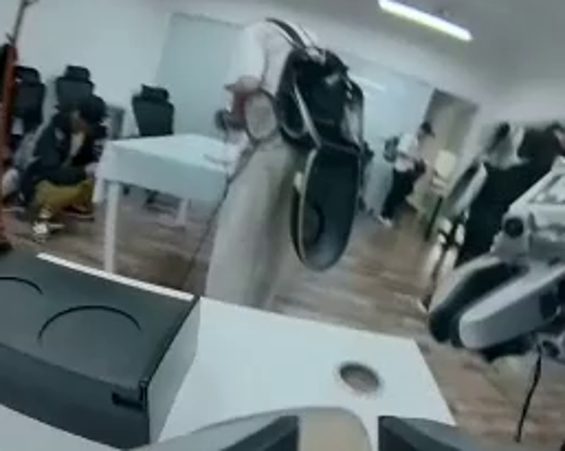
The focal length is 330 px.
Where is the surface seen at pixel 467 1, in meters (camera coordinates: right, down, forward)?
(2.249, -2.988, 3.473)

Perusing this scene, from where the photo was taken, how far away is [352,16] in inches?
163.63

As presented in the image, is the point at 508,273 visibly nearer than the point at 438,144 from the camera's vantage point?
Yes

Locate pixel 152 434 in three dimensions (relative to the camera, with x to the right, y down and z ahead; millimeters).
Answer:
(-104, 156, 224)

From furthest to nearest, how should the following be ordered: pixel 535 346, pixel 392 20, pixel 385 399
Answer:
pixel 392 20 → pixel 385 399 → pixel 535 346

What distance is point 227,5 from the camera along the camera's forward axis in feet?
14.074

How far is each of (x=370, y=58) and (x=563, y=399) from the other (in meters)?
4.478

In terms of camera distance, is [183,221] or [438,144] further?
[438,144]

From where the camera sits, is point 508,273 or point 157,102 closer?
point 508,273

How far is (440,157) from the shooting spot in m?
4.421

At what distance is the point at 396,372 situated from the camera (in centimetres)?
39.5

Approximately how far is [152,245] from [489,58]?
4921 millimetres

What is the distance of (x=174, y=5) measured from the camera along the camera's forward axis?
171.34 inches

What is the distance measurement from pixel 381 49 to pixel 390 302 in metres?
3.609

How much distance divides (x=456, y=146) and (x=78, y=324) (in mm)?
5008

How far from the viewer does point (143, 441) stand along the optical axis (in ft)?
0.720

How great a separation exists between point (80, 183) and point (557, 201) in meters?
2.601

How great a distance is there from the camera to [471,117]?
166.75 inches

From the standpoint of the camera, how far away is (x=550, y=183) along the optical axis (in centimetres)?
22.9

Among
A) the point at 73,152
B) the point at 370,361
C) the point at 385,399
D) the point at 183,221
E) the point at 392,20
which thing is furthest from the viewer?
the point at 392,20

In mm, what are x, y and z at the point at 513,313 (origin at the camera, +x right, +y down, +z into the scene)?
(140, 53, 168)

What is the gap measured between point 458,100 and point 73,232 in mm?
4792

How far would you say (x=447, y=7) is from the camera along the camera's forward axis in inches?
149.03
